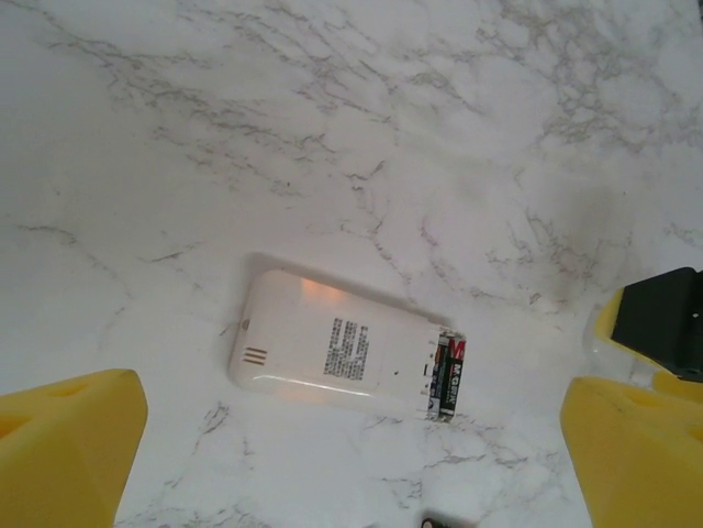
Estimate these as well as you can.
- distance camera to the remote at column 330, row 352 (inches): 7.7
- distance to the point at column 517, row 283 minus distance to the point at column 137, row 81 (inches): 4.3
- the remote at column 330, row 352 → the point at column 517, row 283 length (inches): 6.4
